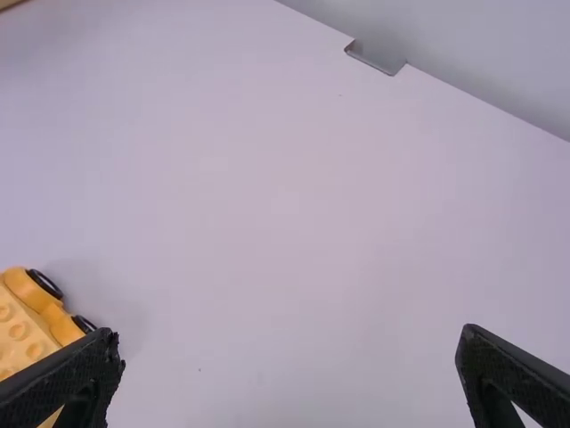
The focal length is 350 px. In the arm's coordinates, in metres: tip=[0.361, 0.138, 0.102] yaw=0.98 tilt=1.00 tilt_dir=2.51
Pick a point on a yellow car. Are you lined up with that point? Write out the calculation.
Yellow car: pixel (36, 325)
Spot straight below the gripper: (278, 393)
Error right in the image ≈ -0.136 m
Error up in the image ≈ 0.030 m
Image right, in the arm's axes = (cos(yaw), sin(yaw)) = (cos(0.98), sin(0.98)) = (0.557, 0.830)
Image up, in the arm's axes = (-sin(yaw), cos(yaw)) = (-0.830, 0.557)
Move = error right · image right + error up · image up = -0.136 · (0.557, 0.830) + 0.030 · (-0.830, 0.557) = (-0.101, -0.096) m
New position = tip + move = (0.361, 0.138) + (-0.101, -0.096) = (0.260, 0.042) m
Distance to move = √((-0.101)² + (-0.096)²) = 0.139 m
Lined up (within 0.02 m)? 0.139 ≥ 0.02, so no
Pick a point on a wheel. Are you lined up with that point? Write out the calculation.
Wheel: pixel (46, 284)
Spot straight below the gripper: (278, 393)
Error right in the image ≈ -0.147 m
Error up in the image ≈ 0.060 m
Image right, in the arm's axes = (cos(yaw), sin(yaw)) = (cos(0.98), sin(0.98)) = (0.557, 0.830)
Image up, in the arm's axes = (-sin(yaw), cos(yaw)) = (-0.830, 0.557)
Move = error right · image right + error up · image up = -0.147 · (0.557, 0.830) + 0.060 · (-0.830, 0.557) = (-0.132, -0.089) m
New position = tip + move = (0.361, 0.138) + (-0.132, -0.089) = (0.229, 0.049) m
Distance to move = √((-0.132)² + (-0.089)²) = 0.159 m
Lined up (within 0.02 m)? 0.159 ≥ 0.02, so no
